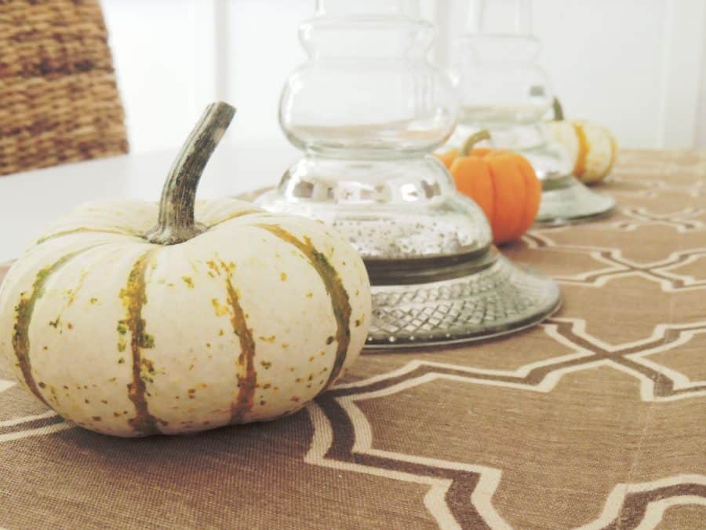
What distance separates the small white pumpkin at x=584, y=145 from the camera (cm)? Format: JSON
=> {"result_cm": 115.0}
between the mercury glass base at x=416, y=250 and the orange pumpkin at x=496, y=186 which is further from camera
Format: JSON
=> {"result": "orange pumpkin"}
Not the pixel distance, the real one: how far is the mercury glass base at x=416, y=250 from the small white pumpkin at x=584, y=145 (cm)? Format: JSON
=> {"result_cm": 53.5}
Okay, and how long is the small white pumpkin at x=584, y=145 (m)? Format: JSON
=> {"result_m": 0.081}
